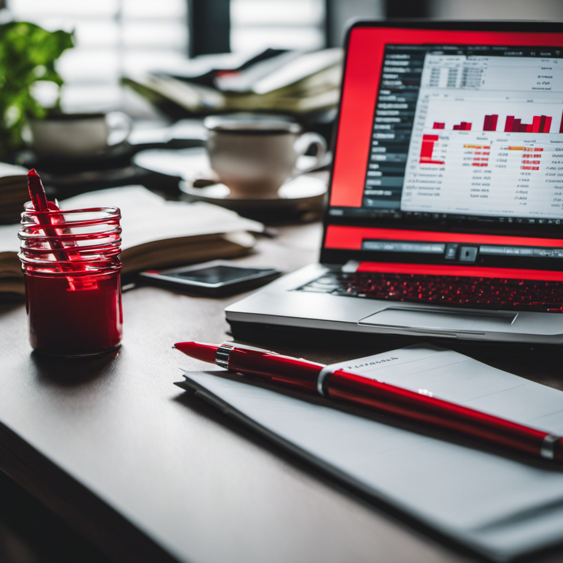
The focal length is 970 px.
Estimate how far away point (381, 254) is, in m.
0.76
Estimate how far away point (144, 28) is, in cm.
167.4
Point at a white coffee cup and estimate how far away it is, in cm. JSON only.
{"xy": [258, 153], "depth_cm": 95.1}
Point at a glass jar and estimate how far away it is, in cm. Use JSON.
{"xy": [72, 280], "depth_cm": 63.0}
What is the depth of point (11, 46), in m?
1.06
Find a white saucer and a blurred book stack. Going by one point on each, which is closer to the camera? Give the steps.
White saucer: at (277, 205), depth: about 96.1 cm
Blurred book stack: at (248, 86), depth: about 130.1 cm
Depths: 96.1 < 130.1
Answer: white saucer
